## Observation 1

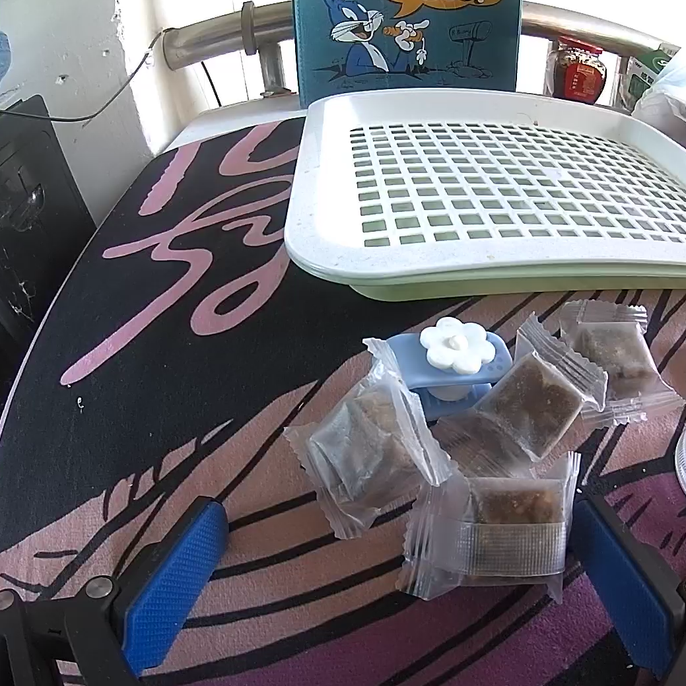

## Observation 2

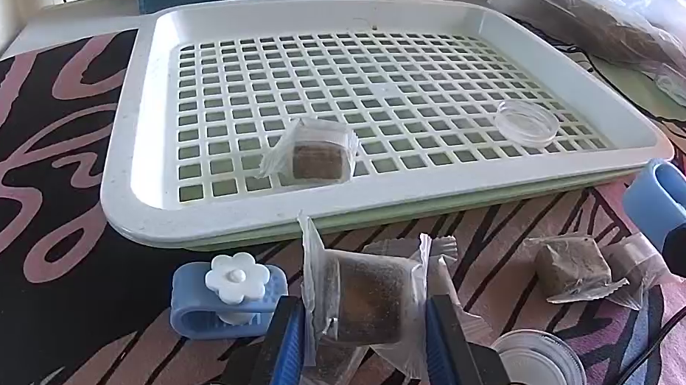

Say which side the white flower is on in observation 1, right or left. right
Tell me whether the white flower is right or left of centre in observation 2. left
